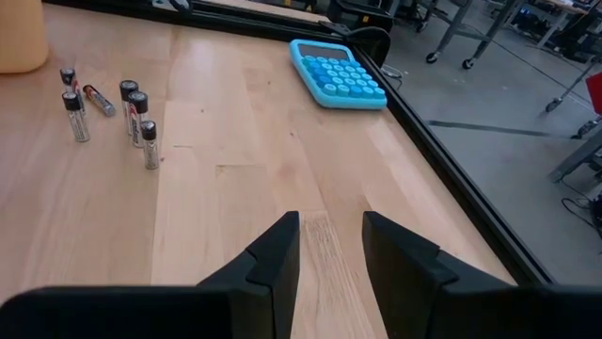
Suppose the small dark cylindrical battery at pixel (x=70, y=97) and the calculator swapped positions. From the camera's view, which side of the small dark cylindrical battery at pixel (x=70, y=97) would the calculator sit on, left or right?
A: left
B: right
A
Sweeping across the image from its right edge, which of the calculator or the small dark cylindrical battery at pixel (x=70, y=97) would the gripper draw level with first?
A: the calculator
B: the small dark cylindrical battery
A
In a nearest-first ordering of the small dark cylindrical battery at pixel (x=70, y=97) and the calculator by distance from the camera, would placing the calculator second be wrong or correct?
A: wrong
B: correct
B
